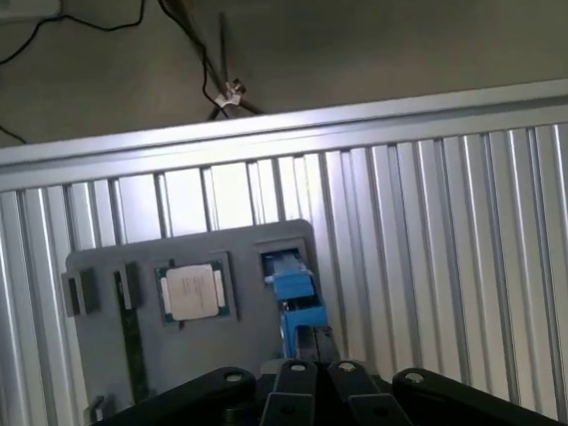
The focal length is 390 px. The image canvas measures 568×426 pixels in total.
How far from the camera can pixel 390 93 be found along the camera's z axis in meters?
1.143

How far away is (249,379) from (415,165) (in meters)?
0.276

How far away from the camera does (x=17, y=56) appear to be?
114.9 cm

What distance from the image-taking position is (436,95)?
13.01 inches

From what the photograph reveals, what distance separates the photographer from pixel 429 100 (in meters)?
0.330

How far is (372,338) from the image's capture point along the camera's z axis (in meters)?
0.331

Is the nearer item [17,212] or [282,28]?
[17,212]

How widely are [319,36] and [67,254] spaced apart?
102.6 cm

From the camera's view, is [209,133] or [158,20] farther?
[158,20]

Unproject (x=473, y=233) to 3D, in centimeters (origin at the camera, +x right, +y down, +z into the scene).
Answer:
(16.2, 1.8, 33.4)

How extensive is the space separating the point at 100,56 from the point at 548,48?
4.341ft

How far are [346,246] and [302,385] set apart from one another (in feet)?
0.787

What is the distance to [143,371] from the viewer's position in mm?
319

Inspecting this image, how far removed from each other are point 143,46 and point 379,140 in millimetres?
1051

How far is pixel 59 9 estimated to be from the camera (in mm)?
1139

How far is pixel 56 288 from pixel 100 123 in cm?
94.9

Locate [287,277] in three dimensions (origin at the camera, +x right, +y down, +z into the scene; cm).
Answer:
(0.2, 2.9, 17.3)

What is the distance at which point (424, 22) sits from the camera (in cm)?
115.2

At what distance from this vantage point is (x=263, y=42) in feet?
3.755

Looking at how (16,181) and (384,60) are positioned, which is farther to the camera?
(384,60)

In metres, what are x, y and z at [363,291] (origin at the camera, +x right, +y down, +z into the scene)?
(0.068, 0.067, 0.332)
